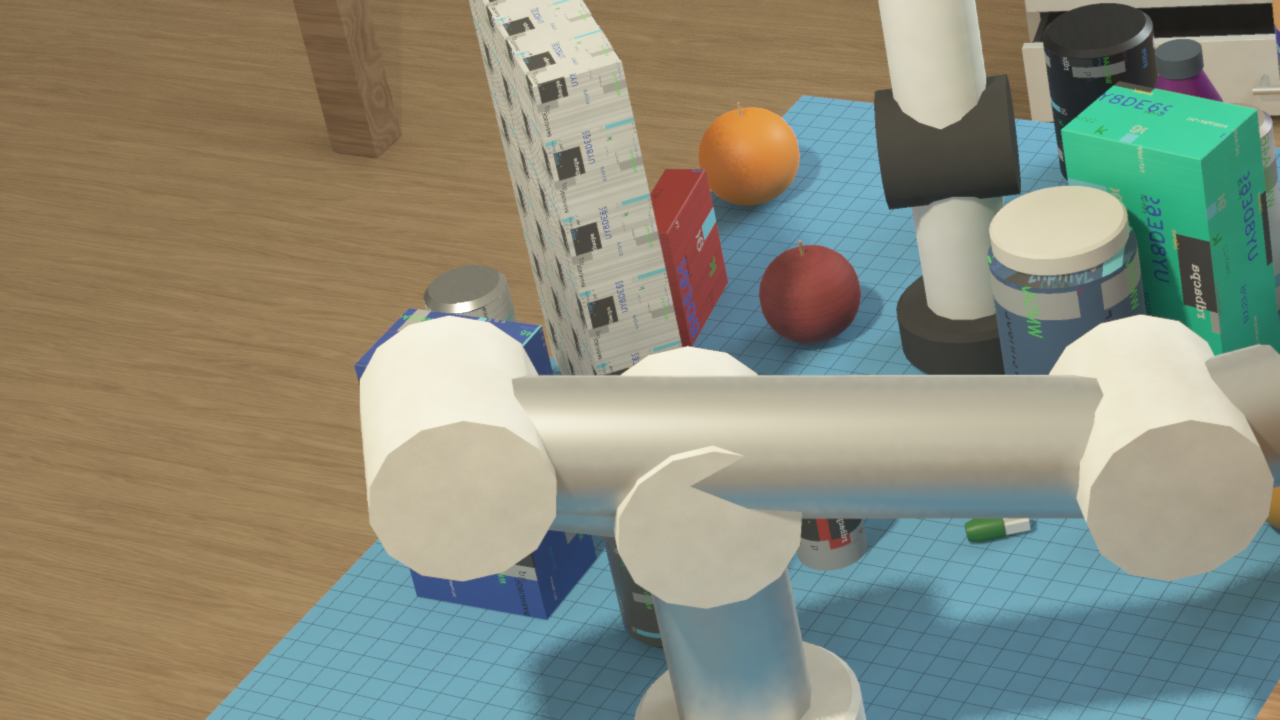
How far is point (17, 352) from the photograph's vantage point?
4098 millimetres

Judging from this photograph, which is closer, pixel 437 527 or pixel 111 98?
pixel 437 527

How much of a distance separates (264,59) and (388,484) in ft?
9.80

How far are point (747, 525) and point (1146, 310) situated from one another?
0.44m

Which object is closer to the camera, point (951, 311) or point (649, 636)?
point (649, 636)

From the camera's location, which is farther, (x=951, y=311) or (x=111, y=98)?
(x=111, y=98)

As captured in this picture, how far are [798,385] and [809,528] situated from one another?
0.28 metres

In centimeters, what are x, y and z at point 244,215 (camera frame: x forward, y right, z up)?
(428.3, -49.2, 18.0)

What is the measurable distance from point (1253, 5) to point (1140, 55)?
188.8cm

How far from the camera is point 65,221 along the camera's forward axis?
4.36 m

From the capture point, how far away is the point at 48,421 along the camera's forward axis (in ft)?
12.96

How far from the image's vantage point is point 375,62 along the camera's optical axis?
14.136ft

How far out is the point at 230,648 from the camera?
11.494 feet

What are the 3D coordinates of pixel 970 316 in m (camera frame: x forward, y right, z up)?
(2.169, 0.208, 0.027)

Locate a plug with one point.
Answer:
[994, 528]

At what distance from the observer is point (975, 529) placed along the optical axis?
6.630ft

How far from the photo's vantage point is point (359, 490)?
3707 mm

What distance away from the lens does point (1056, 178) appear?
236.8cm
